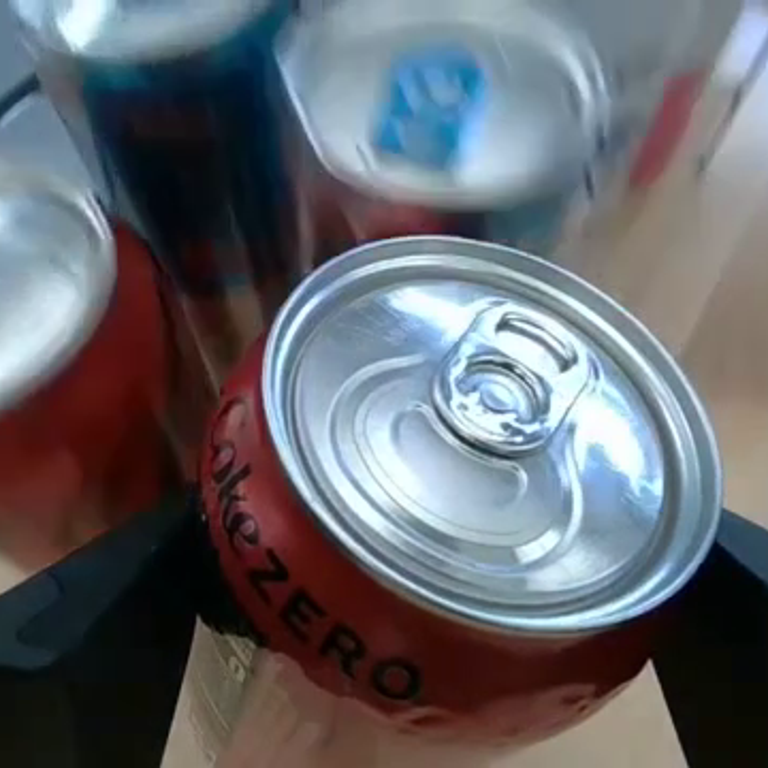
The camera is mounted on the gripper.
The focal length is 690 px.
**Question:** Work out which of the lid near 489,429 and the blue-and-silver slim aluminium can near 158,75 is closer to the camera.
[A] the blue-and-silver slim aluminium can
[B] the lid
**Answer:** B

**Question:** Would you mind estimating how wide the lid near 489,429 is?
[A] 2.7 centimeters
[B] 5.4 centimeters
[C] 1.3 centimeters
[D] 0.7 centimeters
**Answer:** B

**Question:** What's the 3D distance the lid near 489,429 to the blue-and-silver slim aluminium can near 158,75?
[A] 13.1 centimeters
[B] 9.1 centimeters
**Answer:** B

